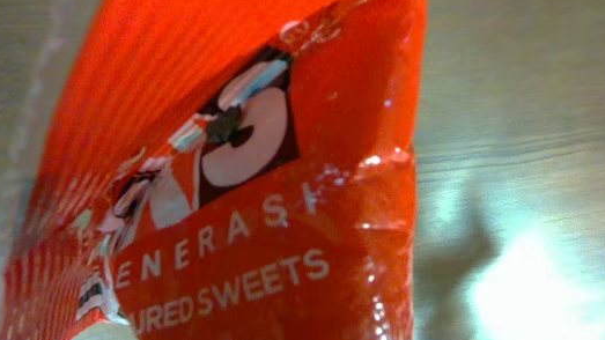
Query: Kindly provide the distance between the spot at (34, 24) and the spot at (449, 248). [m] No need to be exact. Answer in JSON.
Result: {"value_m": 0.40}
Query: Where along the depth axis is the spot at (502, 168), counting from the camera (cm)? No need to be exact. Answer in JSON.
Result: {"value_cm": 37}
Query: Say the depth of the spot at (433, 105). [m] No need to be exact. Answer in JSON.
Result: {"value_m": 0.35}
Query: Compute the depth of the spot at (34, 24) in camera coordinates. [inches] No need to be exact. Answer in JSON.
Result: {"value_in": 11}
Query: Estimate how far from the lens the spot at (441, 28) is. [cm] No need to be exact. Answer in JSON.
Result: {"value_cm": 33}
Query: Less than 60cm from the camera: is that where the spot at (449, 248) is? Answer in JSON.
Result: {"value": true}
